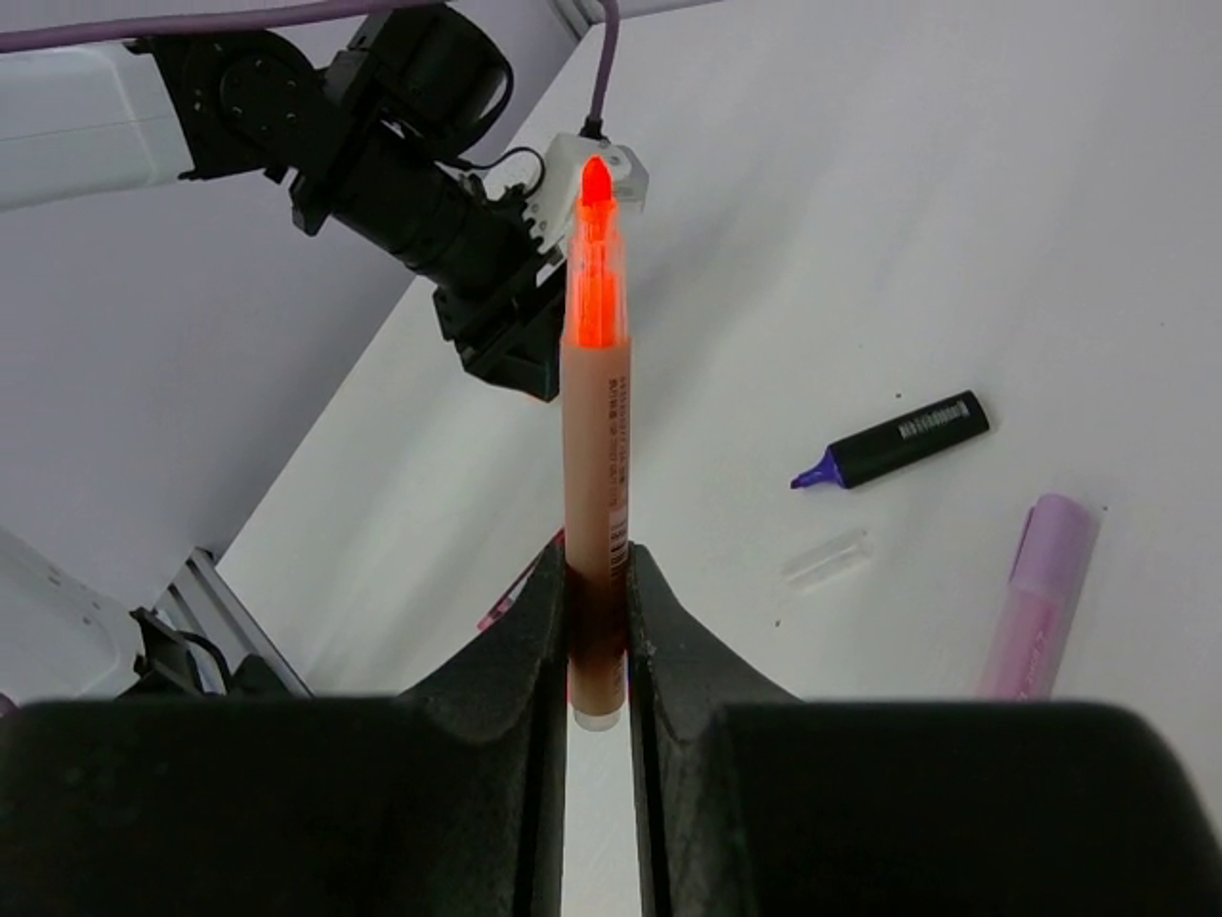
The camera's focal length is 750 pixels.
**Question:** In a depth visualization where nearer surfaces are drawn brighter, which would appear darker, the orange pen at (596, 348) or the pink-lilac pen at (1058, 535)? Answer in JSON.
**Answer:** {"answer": "the pink-lilac pen"}

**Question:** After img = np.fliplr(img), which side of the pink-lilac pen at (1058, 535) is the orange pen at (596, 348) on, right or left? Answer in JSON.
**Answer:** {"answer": "right"}

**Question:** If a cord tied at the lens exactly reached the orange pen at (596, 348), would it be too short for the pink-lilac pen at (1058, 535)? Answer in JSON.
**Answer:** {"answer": "yes"}

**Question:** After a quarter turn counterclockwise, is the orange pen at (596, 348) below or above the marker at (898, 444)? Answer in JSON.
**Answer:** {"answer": "below"}

